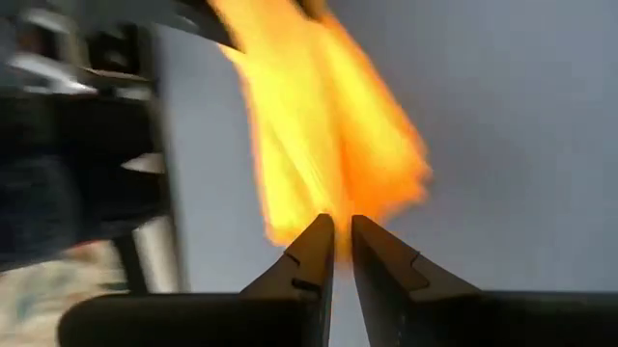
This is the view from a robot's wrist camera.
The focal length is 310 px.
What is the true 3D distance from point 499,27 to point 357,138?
Looks like 6.4 cm.
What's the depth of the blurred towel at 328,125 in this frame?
It's about 12.7 cm away.
